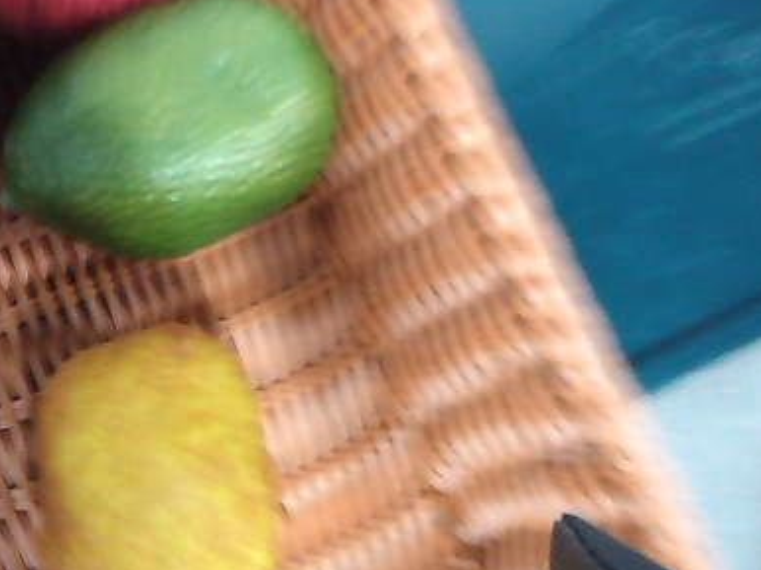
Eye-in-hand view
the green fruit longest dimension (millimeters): 81
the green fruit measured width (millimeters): 54
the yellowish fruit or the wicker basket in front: yellowish fruit
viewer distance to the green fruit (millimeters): 198
